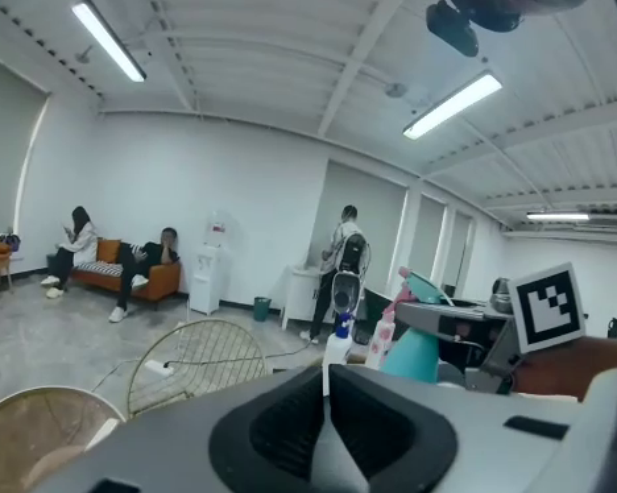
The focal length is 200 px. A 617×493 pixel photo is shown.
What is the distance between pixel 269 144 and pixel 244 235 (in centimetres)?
129.6

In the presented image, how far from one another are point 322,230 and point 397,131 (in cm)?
165.2

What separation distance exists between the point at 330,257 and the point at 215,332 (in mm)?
1430

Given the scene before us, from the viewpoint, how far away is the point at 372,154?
2637 mm

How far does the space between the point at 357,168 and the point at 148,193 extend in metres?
3.00

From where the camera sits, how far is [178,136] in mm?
2371

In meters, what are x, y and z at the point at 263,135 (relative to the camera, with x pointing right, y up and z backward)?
(-0.636, 1.549, -2.579)

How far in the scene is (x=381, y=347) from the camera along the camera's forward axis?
452 mm

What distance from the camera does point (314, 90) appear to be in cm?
188.2

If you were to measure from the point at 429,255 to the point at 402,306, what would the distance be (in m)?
3.63

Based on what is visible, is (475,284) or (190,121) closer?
(190,121)

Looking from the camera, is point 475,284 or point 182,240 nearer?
point 182,240

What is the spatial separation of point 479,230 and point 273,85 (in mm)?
4297

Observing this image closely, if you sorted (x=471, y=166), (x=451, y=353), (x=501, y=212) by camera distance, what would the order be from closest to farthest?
1. (x=451, y=353)
2. (x=471, y=166)
3. (x=501, y=212)

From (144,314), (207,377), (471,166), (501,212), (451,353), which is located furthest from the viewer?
(501,212)

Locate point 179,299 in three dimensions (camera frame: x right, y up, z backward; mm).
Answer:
(-1735, -689, -2379)

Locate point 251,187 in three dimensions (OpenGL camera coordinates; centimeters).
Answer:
(-76.7, 78.9, -259.6)

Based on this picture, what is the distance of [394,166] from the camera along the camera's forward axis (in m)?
2.92

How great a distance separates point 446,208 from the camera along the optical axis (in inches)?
124.93

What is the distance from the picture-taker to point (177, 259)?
2376mm

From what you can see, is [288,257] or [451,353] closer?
[451,353]

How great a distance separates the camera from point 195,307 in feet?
7.21

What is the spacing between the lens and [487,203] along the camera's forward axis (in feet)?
9.56
